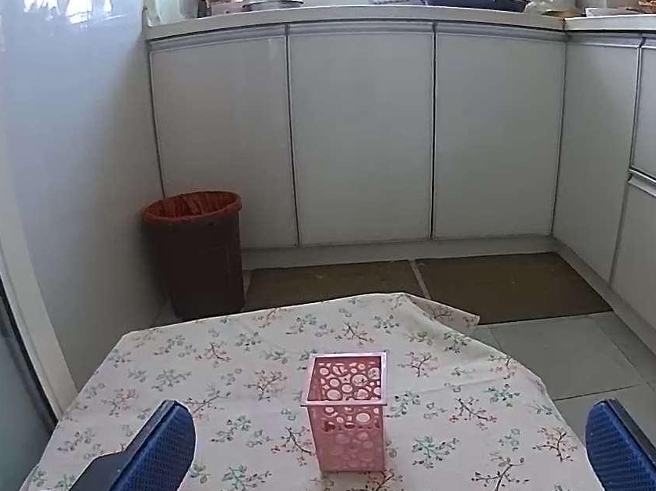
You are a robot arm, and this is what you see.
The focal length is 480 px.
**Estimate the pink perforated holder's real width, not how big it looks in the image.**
About 0.069 m.

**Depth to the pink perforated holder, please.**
About 0.488 m.

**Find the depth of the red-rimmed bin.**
About 1.065 m.

